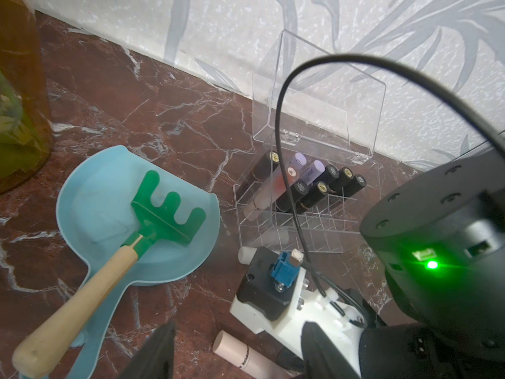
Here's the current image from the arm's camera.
Identify whether the wooden handle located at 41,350 is left or right of the gripper in the image.

Left.

how far do the fingers have to go forward to get to the white tube located at 230,348
I need it in cm. No need to be exact.

7 centimetres.

Find the left/right offset of the blue scoop relative to the tips of the gripper. I need it in cm. No need to be exact.

14 centimetres left.

What's the along-axis gap between the gripper tips and the blue scoop? I need it in cm. No need to be exact.

13 centimetres.

Gripper frame: the wooden handle's up/down offset from the tool axis? I need it in cm. No need to be exact.

3 centimetres down.

